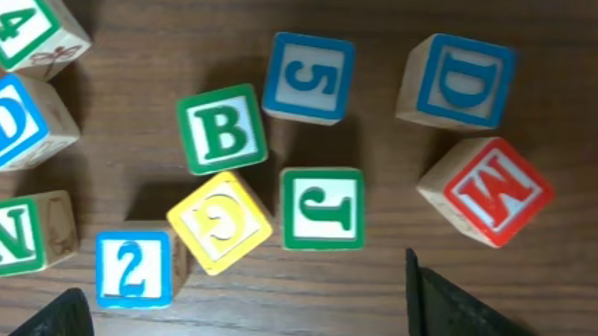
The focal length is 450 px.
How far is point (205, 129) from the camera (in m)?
0.17
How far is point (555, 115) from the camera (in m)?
0.19
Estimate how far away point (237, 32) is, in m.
0.20
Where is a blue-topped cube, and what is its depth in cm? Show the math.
Position in the image: (313, 61)
Edge pixels: (302, 121), (316, 36)
Apparent span = sqrt((316 - 302)^2 + (121 - 36)^2) = 86 px
Physical span ≈ 3.2 cm
Distance = focal length * physical span / apparent span = 450 * 3.2 / 86 = 16.7 cm
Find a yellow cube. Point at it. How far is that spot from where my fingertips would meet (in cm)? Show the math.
Where the fingertips would meet: pixel (235, 317), depth ≈ 9.5 cm
Yellow cube: pixel (217, 218), depth ≈ 17.2 cm
Forward = object depth - fingertip depth = 17.2 - 9.5 = 7.7 cm
Right of the fingertips ≈ -0.7 cm
Down from the fingertips ≈ -0.9 cm
Distance = sqrt(forward^2 + right^2 + down^2) = sqrt(7.7^2 + (-0.7)^2 + (-0.9)^2) = 7.8 cm
